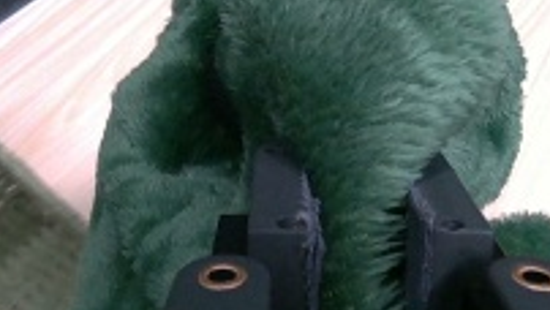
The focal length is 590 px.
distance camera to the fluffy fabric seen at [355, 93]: 89 mm
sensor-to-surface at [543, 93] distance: 471 mm
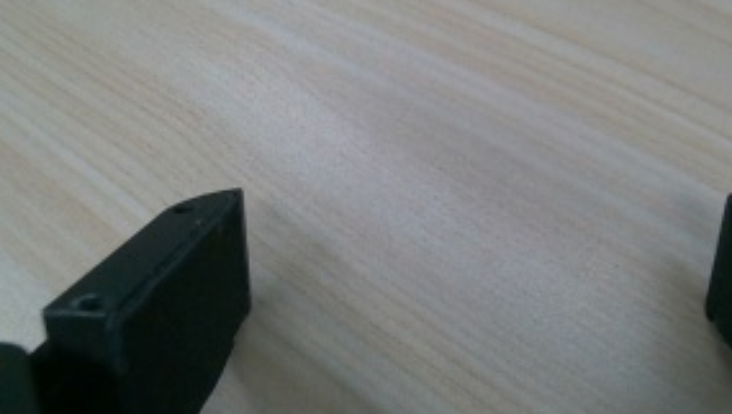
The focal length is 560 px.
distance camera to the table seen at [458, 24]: 130 mm
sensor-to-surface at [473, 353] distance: 98 mm
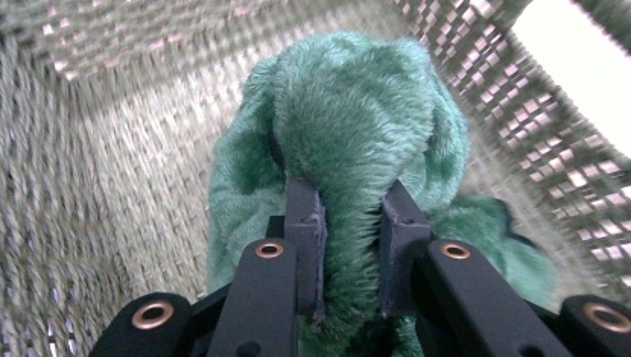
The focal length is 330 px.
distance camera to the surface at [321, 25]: 260 mm
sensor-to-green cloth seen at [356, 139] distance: 90 mm
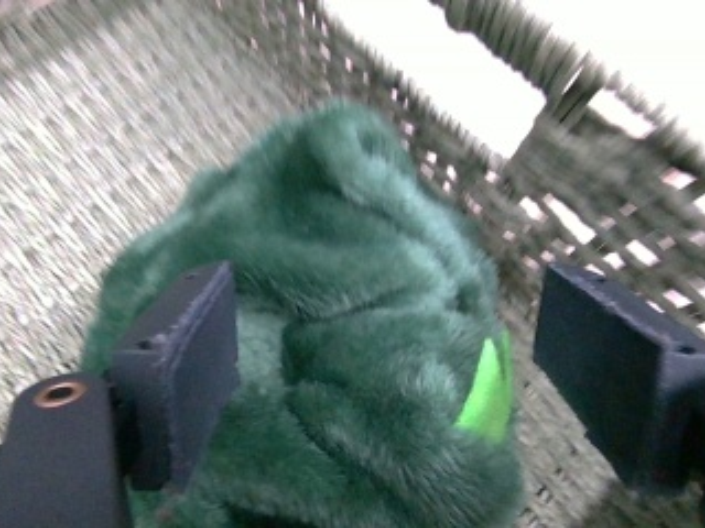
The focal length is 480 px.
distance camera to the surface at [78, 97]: 221 mm
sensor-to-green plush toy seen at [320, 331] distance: 112 mm
